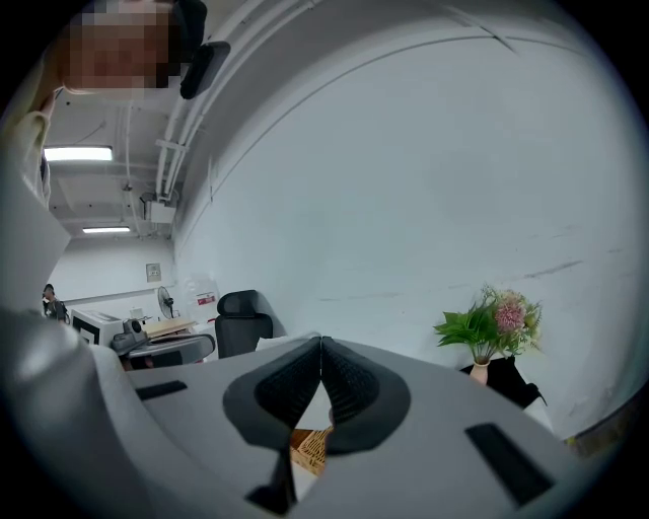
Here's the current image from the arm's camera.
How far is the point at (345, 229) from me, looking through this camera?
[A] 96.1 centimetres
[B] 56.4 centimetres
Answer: [B]
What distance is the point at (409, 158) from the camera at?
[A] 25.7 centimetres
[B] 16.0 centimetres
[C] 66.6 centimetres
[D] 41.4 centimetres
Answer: [D]
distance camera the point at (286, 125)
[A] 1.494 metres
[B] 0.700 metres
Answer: [B]
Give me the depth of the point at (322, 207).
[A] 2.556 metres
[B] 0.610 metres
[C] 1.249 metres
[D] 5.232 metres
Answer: [B]
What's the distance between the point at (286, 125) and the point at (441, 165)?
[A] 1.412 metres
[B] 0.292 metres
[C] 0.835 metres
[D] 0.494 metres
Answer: [C]
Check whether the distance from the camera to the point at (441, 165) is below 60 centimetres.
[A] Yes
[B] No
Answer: [A]
